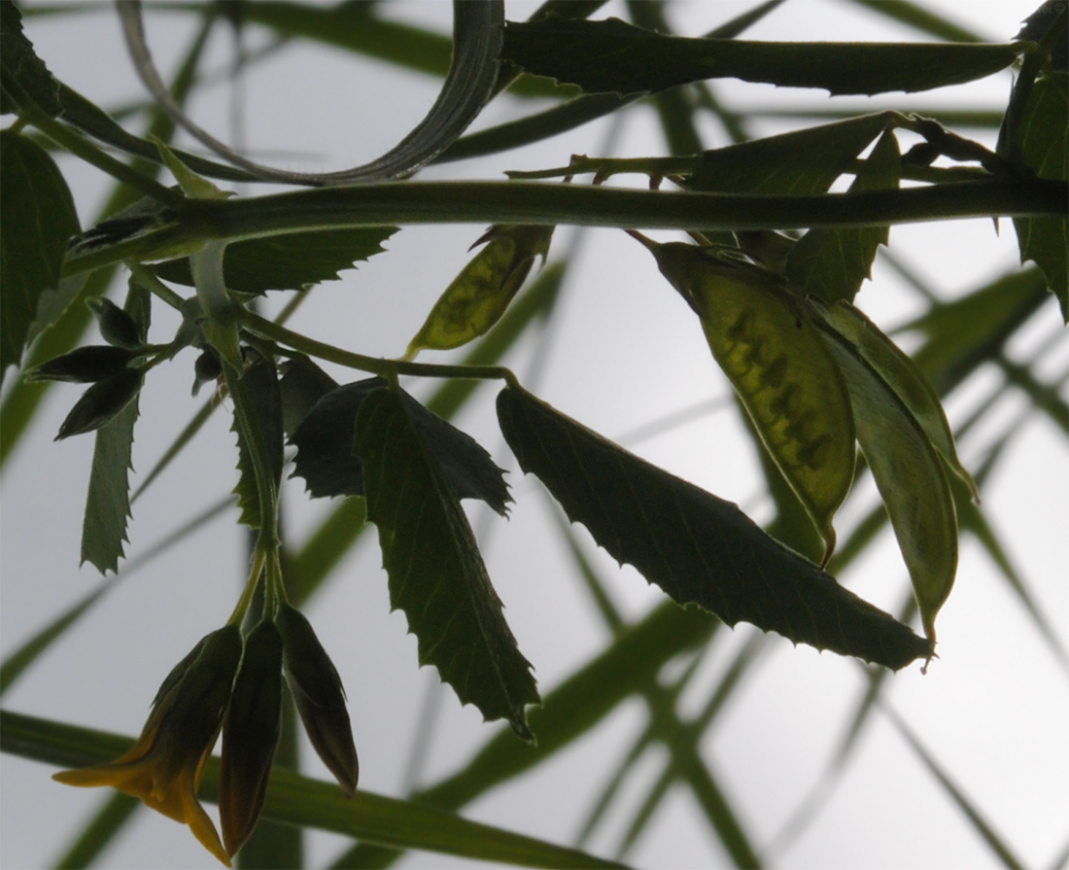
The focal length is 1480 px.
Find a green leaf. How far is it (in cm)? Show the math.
Position in the image: (737, 56)
Edge pixels: (501, 52), (1006, 65)
Size in pixels = √((1006 - 501)² + (65 - 52)²) = 505 px
Real size ≈ 1.8 cm
Distance from the camera = focal length × real size / size in pixels = 1480 × 1.8 / 505 = 5.3 cm
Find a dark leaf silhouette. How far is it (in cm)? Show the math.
Position in the image: (696, 540)
Edge pixels: (500, 422), (908, 663)
Size in pixels = √((908 - 500)² + (663 - 422)²) = 474 px
Real size ≈ 1.8 cm
Distance from the camera = focal length × real size / size in pixels = 1480 × 1.8 / 474 = 5.6 cm
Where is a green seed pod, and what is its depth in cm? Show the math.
Position in the image: (773, 371)
Edge pixels: (693, 246), (834, 547)
Size in pixels = √((834 - 693)² + (547 - 246)²) = 332 px
Real size ≈ 1.2 cm
Distance from the camera = focal length × real size / size in pixels = 1480 × 1.2 / 332 = 5.3 cm
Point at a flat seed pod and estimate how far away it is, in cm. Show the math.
Position in the image: (904, 475)
Edge pixels: (855, 322), (932, 640)
Size in pixels = √((932 - 855)² + (640 - 322)²) = 327 px
Real size ≈ 1.2 cm
Distance from the camera = focal length × real size / size in pixels = 1480 × 1.2 / 327 = 5.4 cm
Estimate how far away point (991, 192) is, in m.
0.044
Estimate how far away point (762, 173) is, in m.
0.052
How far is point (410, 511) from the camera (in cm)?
5.6
